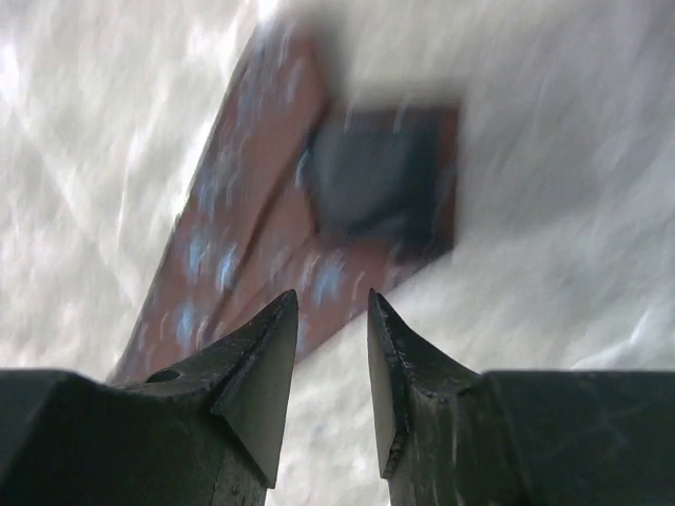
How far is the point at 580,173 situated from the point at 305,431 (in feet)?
0.603

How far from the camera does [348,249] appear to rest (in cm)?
17.2

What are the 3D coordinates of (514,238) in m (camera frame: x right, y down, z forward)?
(0.063, -0.005, 0.156)

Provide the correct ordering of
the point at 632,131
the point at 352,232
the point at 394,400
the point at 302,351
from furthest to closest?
the point at 302,351
the point at 352,232
the point at 632,131
the point at 394,400

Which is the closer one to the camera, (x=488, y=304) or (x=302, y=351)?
(x=488, y=304)

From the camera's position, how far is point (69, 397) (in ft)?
0.118

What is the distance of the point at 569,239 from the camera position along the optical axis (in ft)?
0.497

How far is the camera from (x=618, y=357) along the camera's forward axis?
0.552 feet

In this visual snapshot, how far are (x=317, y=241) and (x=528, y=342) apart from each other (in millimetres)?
98

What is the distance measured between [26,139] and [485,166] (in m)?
0.194

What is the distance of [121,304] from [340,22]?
0.172 meters

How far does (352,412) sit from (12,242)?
0.195 metres

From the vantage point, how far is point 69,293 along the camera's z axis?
0.714 ft

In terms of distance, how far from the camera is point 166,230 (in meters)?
0.187

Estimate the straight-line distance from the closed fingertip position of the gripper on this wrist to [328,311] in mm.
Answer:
40

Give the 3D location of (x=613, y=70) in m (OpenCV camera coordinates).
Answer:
(0.082, -0.056, 0.126)

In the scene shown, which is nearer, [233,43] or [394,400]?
[394,400]

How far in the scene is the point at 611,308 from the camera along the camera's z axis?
16.0 centimetres

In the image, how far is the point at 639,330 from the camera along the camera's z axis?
161 mm

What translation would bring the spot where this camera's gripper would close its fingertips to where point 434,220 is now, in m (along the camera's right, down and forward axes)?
(0.039, -0.030, 0.010)

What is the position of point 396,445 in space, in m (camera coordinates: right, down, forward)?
(0.009, 0.034, 0.072)

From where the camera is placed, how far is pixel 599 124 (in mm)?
133

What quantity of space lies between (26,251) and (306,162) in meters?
0.161

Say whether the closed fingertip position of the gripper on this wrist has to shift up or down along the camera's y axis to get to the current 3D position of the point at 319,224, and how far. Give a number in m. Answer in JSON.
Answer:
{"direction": "up", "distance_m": 0.029}

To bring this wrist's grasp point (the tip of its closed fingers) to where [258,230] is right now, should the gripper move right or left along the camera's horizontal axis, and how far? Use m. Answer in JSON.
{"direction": "left", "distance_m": 0.032}

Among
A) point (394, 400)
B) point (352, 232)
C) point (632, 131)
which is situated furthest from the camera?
point (352, 232)

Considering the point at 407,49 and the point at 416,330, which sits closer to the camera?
the point at 407,49
